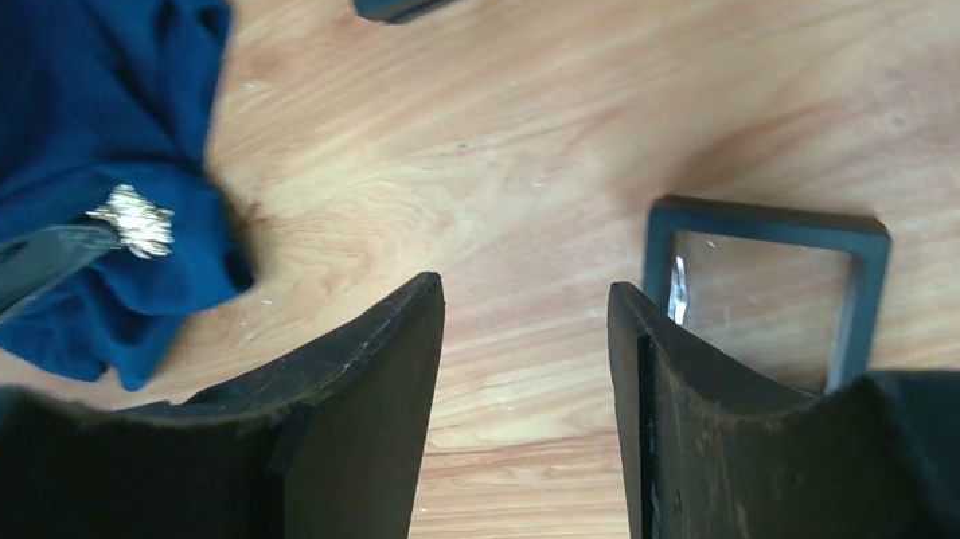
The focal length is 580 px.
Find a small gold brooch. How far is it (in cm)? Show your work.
Pixel: (137, 219)
Opposite edges: (105, 204), (169, 243)
Size in the image = sqrt((169 - 105)^2 + (243 - 204)^2) = 75 px
Physical size: about 3.7 cm
Distance = focal length * physical size / size in the image = 580 * 3.7 / 75 = 28.6 cm
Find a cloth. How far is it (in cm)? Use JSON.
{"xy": [105, 12], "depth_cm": 26.0}
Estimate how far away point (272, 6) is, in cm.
24.4
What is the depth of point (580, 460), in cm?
23.9
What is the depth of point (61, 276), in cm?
28.3
